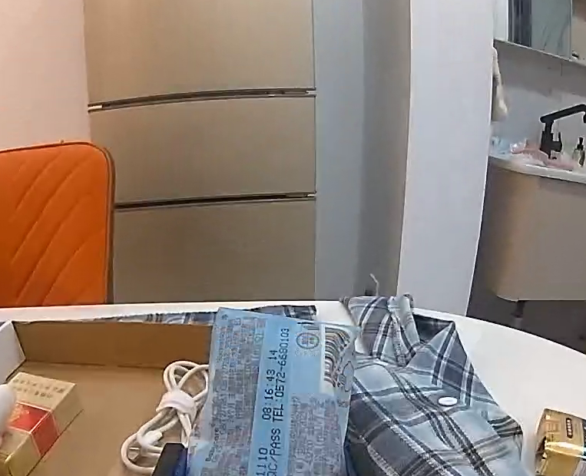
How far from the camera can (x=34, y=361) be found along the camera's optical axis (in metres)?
0.354

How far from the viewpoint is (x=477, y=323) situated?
452mm

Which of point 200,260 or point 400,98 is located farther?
point 400,98

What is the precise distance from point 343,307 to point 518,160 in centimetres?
108.0

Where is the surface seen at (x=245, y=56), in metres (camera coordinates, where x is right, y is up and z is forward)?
(-0.100, 0.416, 1.013)

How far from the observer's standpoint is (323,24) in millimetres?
1513

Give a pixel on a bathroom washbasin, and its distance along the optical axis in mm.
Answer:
(565, 231), 1289 mm

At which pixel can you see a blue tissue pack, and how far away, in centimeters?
(273, 469), 9.1 centimeters

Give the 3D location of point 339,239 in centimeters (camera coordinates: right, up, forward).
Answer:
(16.8, -0.5, 173.0)

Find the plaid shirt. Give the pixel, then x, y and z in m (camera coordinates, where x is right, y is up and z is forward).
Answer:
(427, 408), at (0.086, -0.104, 0.275)

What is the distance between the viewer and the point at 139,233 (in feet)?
3.603

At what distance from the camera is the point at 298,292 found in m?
1.184

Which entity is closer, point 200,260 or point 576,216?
point 200,260

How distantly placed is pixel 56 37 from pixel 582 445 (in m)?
1.717

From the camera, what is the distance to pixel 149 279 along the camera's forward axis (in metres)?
1.134

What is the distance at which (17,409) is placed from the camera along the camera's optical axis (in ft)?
0.847

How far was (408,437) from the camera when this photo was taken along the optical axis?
0.773ft

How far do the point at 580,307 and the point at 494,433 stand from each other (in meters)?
1.978

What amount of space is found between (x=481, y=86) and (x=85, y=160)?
1033 millimetres

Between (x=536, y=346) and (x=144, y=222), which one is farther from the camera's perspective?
(x=144, y=222)
